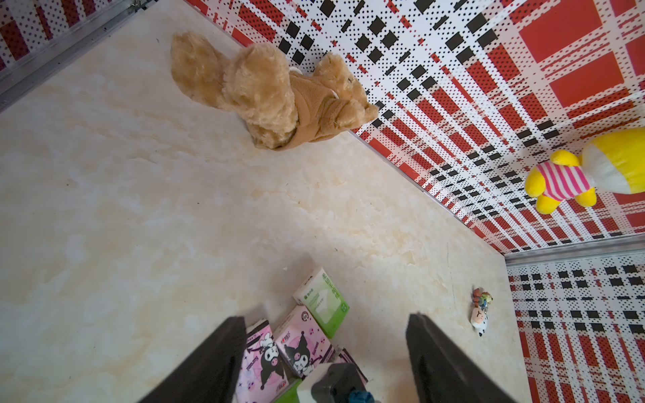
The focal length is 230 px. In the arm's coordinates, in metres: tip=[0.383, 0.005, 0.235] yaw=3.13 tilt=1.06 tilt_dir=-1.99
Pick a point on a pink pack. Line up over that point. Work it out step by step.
Pink pack: pixel (305, 347)
Where the gripper would land: (212, 322)
Offset right in the picture: about 0.109 m
Offset up in the picture: about -0.028 m
Picture right, in the arm's axes = (cos(yaw), sin(yaw)) = (cos(3.13), sin(3.13)) = (-1.000, 0.012)
Picture up, in the arm's axes = (-sin(yaw), cos(yaw)) = (-0.012, -1.000)
Move = offset right * picture right + offset up * picture up = 0.109 * (-1.000, 0.012) + (-0.028) * (-0.012, -1.000) = (-0.109, 0.029) m
Target = tip + move = (0.383, 0.005) + (-0.109, 0.029) = (0.274, 0.034) m
Length of the move = sqrt((-0.109)^2 + 0.029^2) = 0.113 m
Lined up before the move (within 0.02 m)? 0.113 >= 0.02, so no
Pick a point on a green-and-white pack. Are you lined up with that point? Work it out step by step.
Green-and-white pack: pixel (316, 294)
Where the gripper would land: (212, 322)
Offset right in the picture: about 0.123 m
Offset up in the picture: about 0.031 m
Picture right, in the arm's axes = (cos(yaw), sin(yaw)) = (cos(3.13), sin(3.13)) = (-1.000, 0.012)
Picture up, in the arm's axes = (-sin(yaw), cos(yaw)) = (-0.012, -1.000)
Move = offset right * picture right + offset up * picture up = 0.123 * (-1.000, 0.012) + 0.031 * (-0.012, -1.000) = (-0.123, -0.030) m
Target = tip + move = (0.383, 0.005) + (-0.123, -0.030) = (0.260, -0.025) m
Length of the move = sqrt((-0.123)^2 + (-0.030)^2) = 0.127 m
Lined up (within 0.02 m)? 0.127 >= 0.02, so no
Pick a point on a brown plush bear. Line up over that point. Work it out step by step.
Brown plush bear: pixel (294, 109)
Where the gripper would land: (212, 322)
Offset right in the picture: about 0.029 m
Offset up in the picture: about 0.228 m
Picture right, in the arm's axes = (cos(yaw), sin(yaw)) = (cos(3.13), sin(3.13)) = (-1.000, 0.012)
Picture up, in the arm's axes = (-sin(yaw), cos(yaw)) = (-0.012, -1.000)
Move = offset right * picture right + offset up * picture up = 0.029 * (-1.000, 0.012) + 0.228 * (-0.012, -1.000) = (-0.032, -0.228) m
Target = tip + move = (0.383, 0.005) + (-0.032, -0.228) = (0.351, -0.223) m
Length of the move = sqrt((-0.032)^2 + (-0.228)^2) = 0.230 m
Lined up before the move (within 0.02 m)? 0.230 >= 0.02, so no
